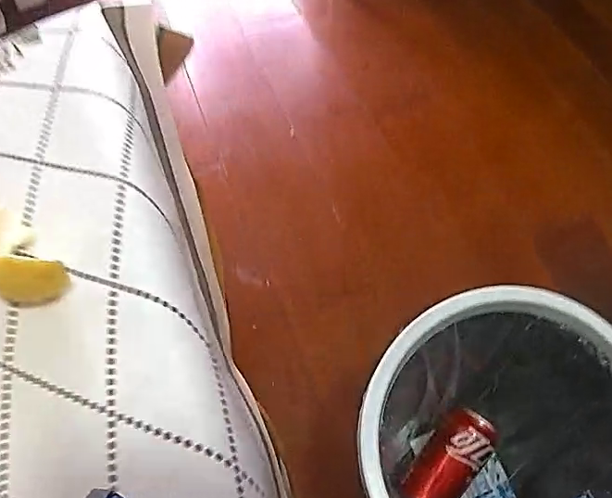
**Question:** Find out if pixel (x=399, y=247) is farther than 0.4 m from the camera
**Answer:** yep

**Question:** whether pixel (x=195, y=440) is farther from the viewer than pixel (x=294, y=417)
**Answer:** nope

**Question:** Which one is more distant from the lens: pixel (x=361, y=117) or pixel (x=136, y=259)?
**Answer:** pixel (x=361, y=117)

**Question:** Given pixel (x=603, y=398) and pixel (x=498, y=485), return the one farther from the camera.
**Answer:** pixel (x=498, y=485)

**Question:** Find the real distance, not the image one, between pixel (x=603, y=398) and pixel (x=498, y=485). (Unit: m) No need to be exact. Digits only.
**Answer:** 0.18

